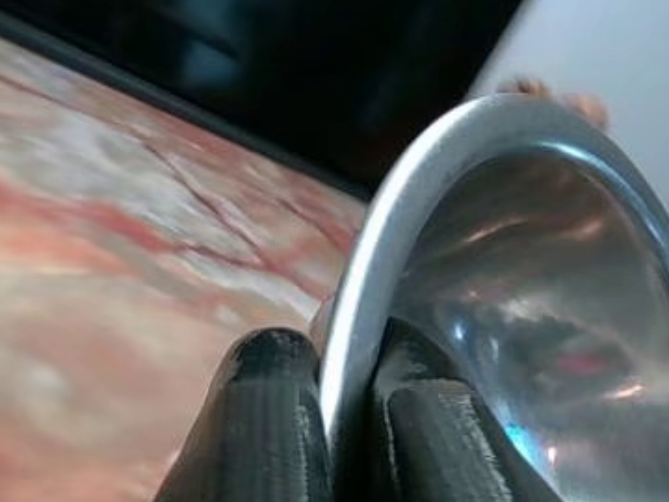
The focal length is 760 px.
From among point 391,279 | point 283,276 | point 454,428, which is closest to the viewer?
point 454,428

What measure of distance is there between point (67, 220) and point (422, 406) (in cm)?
37.6

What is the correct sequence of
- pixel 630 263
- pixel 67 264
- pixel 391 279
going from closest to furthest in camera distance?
pixel 391 279 → pixel 630 263 → pixel 67 264

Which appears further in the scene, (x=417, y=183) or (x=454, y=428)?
(x=417, y=183)

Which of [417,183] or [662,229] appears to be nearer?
[417,183]

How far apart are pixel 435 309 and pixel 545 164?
3.4 centimetres

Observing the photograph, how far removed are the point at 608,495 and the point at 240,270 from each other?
1.137 feet

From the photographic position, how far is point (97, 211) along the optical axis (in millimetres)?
446

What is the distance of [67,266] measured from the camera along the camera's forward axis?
36.4cm

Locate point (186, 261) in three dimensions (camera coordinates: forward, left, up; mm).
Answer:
(449, 88, -7)

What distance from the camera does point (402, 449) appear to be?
6.8cm

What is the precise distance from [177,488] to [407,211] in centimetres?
4.6

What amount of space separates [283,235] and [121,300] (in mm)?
255

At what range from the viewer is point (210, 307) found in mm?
410

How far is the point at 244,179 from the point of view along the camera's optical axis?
0.703m

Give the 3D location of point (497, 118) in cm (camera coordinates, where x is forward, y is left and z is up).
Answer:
(11.5, -2.4, 1.9)

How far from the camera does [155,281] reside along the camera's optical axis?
40.2 centimetres

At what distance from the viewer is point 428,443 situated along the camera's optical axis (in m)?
0.067

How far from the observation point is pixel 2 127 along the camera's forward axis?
1.622ft

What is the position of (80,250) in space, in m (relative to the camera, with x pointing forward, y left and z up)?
(0.387, 0.132, 0.000)

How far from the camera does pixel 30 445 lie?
24.1 cm

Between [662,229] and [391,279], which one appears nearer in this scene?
[391,279]

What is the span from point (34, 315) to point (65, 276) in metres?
0.047
